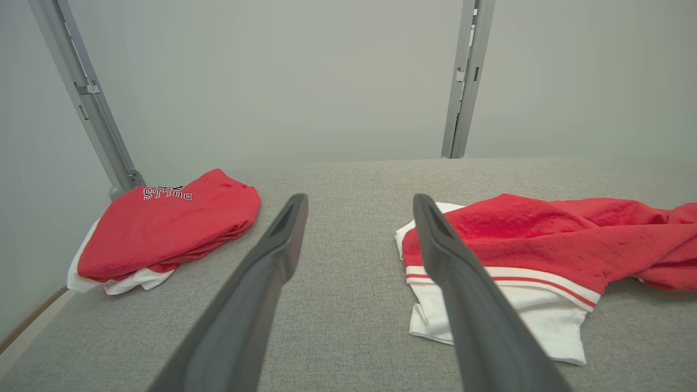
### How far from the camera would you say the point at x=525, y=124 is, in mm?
775mm

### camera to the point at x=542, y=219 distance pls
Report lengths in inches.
10.0in

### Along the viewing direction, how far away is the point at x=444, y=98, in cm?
74.1cm

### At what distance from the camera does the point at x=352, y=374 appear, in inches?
7.7in

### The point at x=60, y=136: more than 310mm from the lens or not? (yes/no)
Yes

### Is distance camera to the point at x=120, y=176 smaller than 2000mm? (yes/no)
Yes

